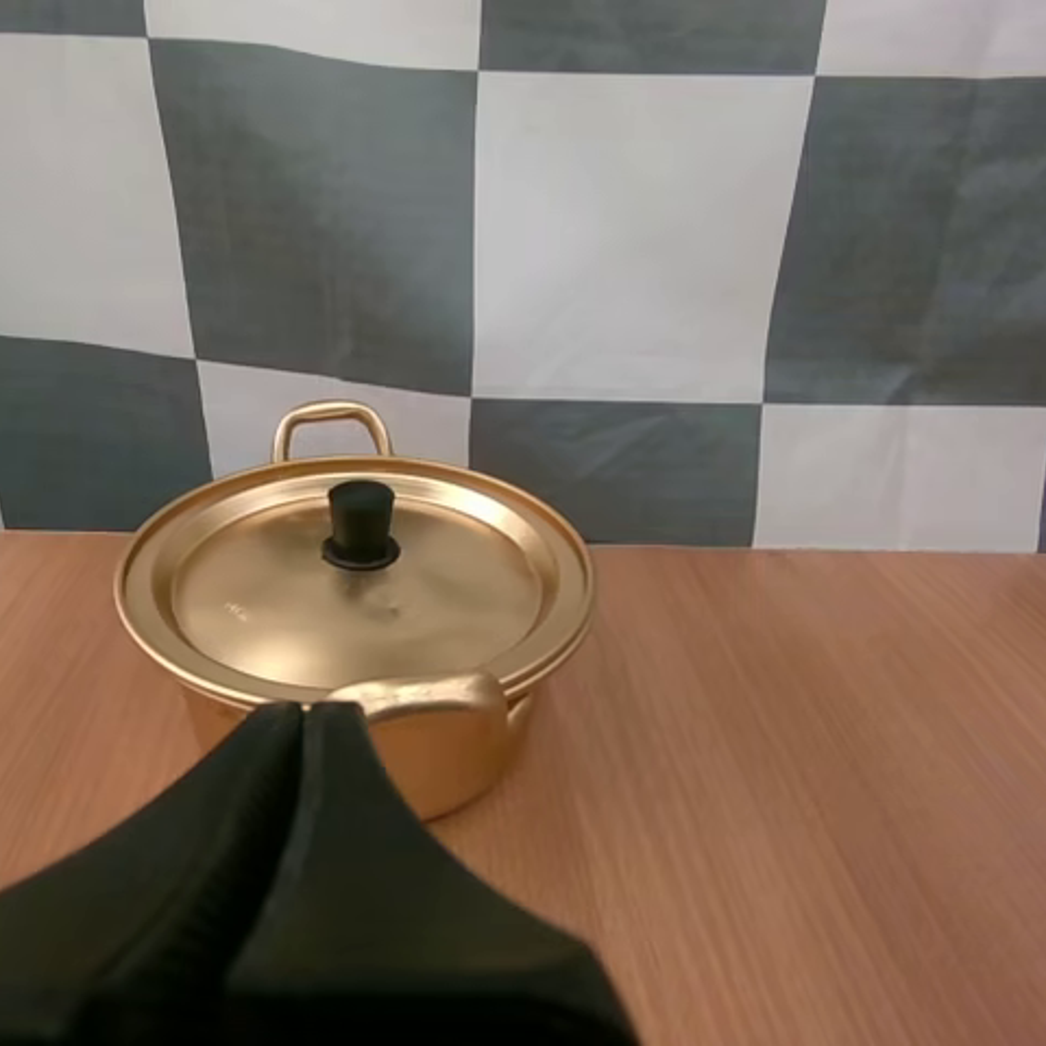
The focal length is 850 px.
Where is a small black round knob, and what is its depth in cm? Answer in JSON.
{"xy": [360, 528], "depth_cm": 30.9}
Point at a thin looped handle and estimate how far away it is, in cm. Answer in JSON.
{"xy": [334, 412], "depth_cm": 40.0}
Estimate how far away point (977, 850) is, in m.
0.29
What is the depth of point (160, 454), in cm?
51.4
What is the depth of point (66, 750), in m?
0.32
